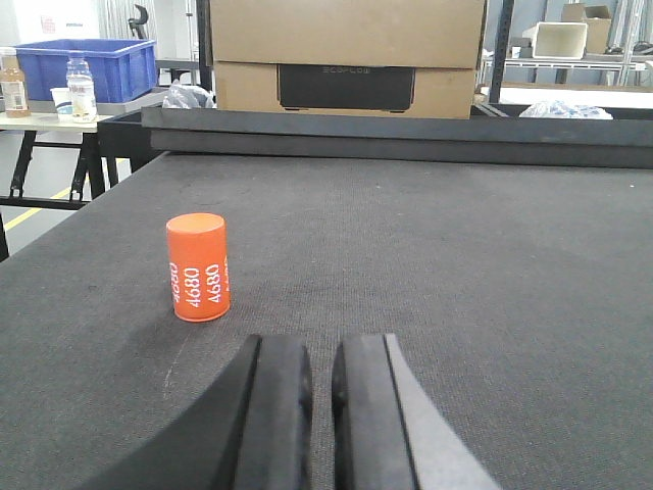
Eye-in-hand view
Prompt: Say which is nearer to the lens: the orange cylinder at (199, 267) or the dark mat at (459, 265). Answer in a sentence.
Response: In the comparison between the orange cylinder at (199, 267) and the dark mat at (459, 265), the closer to the camera is the orange cylinder.

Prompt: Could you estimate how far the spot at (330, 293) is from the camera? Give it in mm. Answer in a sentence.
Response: Measured from the camera, the spot at (330, 293) is 462mm away.

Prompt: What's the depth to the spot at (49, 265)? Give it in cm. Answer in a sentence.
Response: From the lens, the spot at (49, 265) is about 51.8cm away.

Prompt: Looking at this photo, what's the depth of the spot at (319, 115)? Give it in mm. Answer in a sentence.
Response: The camera sees the spot at (319, 115) at a depth of 889mm.

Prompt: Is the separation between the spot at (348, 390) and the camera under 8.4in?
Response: Yes

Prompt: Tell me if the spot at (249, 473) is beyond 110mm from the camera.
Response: No

